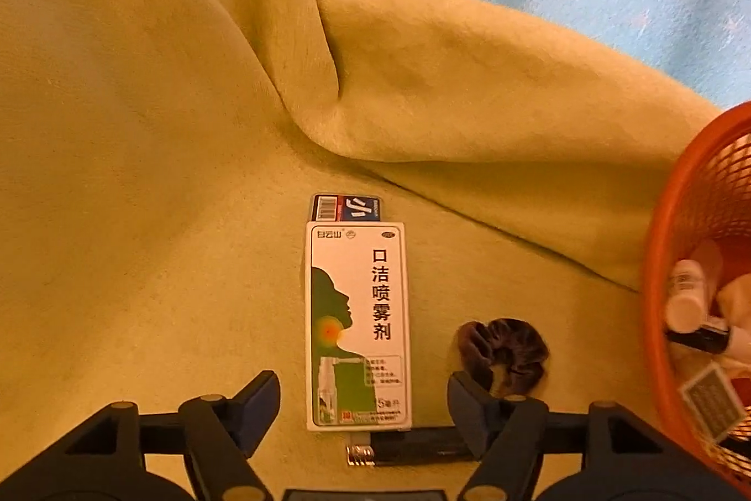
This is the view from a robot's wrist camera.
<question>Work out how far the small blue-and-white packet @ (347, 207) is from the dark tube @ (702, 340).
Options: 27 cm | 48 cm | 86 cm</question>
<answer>27 cm</answer>
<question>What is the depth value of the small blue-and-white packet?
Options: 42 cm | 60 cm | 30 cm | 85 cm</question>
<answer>30 cm</answer>
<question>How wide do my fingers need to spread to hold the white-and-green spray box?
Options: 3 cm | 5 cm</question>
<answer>5 cm</answer>
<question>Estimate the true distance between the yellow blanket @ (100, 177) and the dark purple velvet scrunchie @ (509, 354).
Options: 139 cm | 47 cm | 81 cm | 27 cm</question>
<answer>27 cm</answer>
